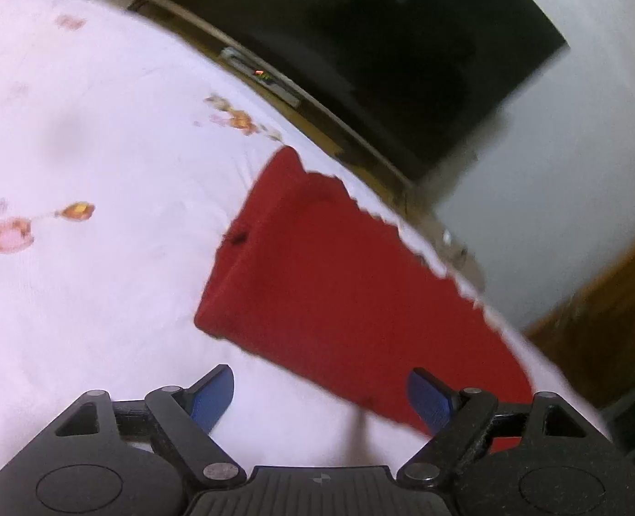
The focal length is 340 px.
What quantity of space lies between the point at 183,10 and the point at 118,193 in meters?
0.927

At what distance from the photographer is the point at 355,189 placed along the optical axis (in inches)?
17.79

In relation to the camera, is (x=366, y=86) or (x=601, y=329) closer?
(x=366, y=86)

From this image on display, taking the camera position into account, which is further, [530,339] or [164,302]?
[530,339]

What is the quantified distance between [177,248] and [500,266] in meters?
1.415

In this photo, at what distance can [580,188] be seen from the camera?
1076 mm

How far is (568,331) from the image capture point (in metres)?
1.249

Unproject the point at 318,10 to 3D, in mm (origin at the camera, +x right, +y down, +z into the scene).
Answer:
(-1, -643, 725)

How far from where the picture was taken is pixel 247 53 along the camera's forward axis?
80.1cm

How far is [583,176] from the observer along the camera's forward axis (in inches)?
41.28

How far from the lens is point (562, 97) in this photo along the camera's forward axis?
3.028ft

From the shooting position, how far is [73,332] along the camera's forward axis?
104 millimetres

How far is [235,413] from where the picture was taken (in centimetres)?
13.0

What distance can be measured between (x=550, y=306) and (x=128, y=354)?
1.724m

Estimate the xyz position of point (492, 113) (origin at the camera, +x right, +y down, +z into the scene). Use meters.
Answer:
(0.469, -0.405, 0.795)

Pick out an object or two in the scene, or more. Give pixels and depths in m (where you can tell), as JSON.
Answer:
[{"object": "sheet", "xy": [92, 295], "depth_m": 0.120}, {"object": "red cloth", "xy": [344, 286]}]

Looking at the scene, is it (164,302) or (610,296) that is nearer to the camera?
(164,302)

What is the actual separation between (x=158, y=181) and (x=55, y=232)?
78 millimetres
